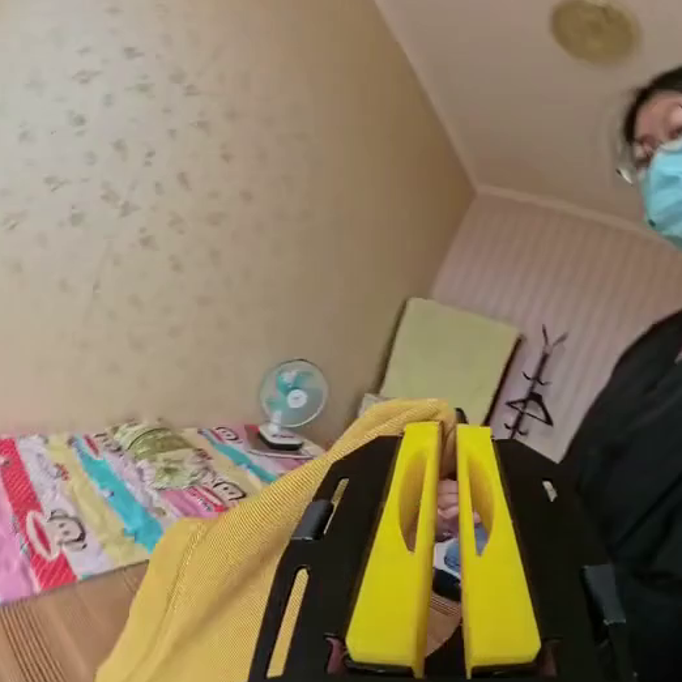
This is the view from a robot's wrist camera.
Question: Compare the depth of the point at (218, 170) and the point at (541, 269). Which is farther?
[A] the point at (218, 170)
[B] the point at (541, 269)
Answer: [B]

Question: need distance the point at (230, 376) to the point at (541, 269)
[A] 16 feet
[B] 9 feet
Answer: [B]

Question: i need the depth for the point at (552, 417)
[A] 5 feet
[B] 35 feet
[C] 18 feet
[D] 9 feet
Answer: [D]

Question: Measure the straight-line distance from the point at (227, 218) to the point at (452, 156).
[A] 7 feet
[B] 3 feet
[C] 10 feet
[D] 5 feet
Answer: [A]

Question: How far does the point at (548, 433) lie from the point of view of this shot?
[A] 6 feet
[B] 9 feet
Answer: [B]

